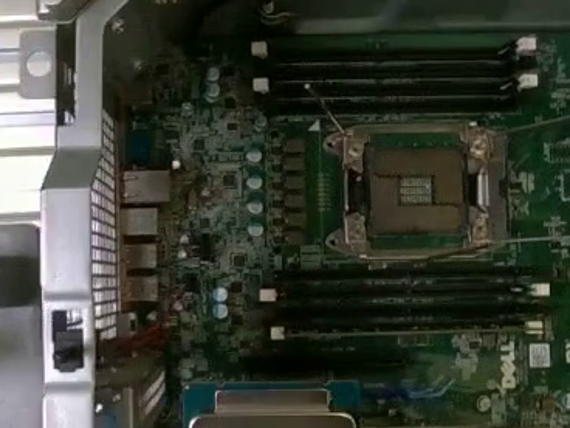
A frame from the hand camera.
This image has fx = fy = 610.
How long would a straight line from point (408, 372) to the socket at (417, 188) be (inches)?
I get 4.2 inches.
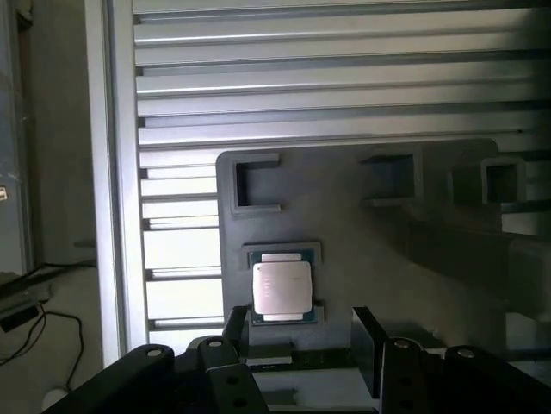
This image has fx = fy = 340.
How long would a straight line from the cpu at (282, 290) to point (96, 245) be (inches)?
I get 5.5 inches.
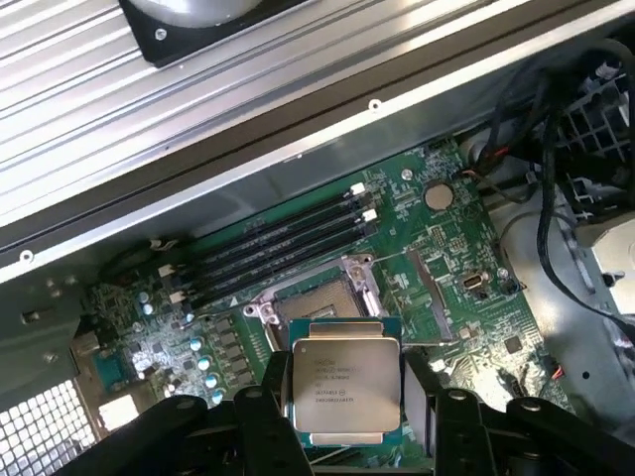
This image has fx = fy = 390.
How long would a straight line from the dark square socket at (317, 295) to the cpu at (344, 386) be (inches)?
I get 5.8 inches.
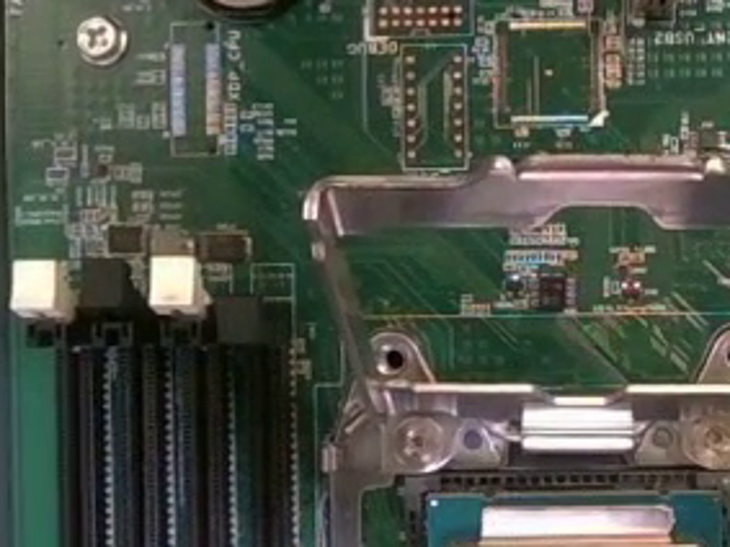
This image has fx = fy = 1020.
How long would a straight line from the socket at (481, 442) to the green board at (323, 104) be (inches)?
I get 2.4 inches.
